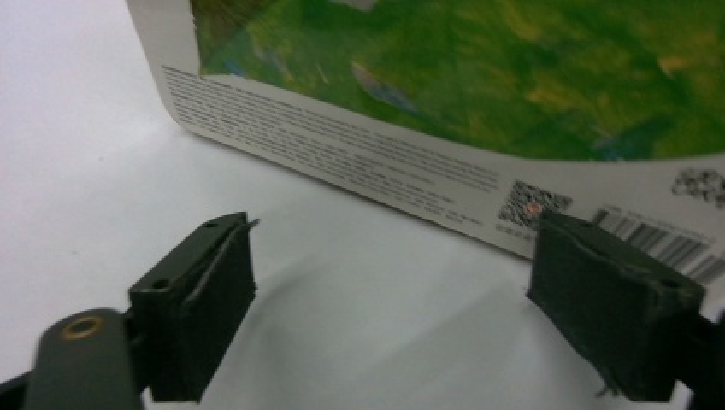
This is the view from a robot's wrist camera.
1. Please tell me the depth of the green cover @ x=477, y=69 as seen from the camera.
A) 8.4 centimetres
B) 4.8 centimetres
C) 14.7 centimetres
A
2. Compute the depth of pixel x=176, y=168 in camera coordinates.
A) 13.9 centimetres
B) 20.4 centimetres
A
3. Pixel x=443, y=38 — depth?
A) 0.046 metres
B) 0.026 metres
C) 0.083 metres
C
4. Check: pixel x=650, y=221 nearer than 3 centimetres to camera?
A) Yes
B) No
B
